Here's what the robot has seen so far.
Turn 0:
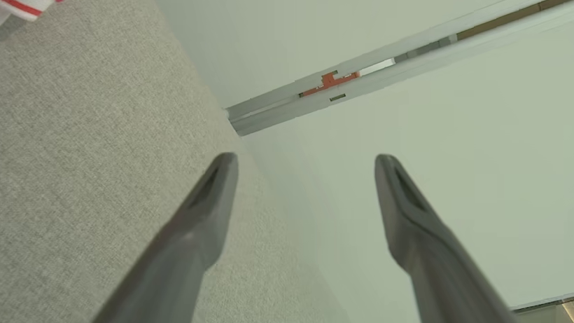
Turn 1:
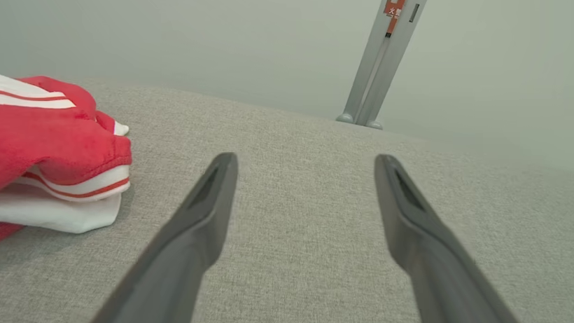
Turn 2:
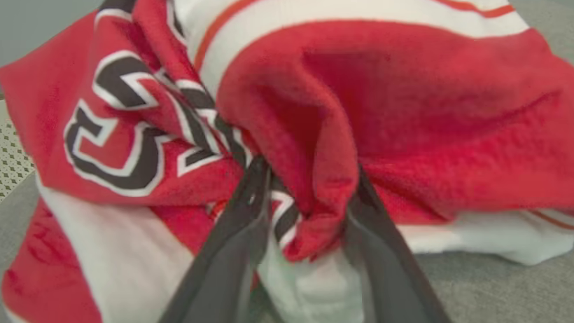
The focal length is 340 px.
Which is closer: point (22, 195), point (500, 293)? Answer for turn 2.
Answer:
That's point (500, 293).
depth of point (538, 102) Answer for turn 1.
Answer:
Close to 73.0 centimetres.
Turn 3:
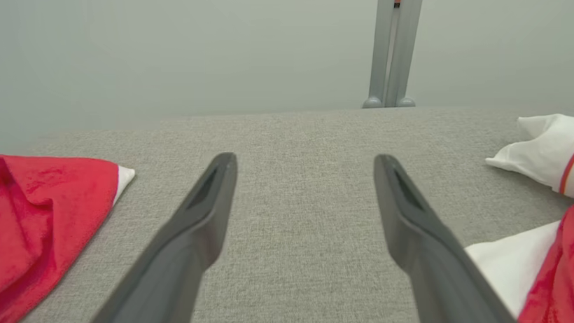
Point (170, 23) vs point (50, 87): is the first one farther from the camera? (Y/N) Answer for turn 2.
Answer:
N
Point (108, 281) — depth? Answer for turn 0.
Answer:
20.5 centimetres, roughly.
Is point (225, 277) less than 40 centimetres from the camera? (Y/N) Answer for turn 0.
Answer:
Y
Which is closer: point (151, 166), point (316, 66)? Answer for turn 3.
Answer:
The closer one is point (151, 166).
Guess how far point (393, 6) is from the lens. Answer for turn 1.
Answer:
Its depth is about 63.0 centimetres.
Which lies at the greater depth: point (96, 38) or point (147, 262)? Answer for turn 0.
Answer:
Point (96, 38) is the more distant one.
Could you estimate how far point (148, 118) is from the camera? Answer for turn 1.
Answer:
That's 35.3 centimetres.
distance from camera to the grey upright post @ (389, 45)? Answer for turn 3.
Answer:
Around 64.6 centimetres.
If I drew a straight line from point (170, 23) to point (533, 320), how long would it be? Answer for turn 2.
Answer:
It's about 15.6 centimetres.
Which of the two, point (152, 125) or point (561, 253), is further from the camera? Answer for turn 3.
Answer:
It's point (152, 125).
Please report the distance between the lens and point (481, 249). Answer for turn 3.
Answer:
21.4 centimetres or so.
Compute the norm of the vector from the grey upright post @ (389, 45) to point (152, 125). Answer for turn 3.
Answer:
Roughly 47.2 centimetres in a straight line.
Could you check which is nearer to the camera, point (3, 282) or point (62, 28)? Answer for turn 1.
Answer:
Point (3, 282), it seems.
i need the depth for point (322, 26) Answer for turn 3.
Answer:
The depth is 62.1 centimetres.
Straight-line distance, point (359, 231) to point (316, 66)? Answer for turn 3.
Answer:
49.0 centimetres
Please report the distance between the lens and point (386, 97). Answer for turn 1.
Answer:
Looks like 73.5 centimetres.
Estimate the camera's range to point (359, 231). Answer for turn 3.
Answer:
Approximately 23.6 centimetres.
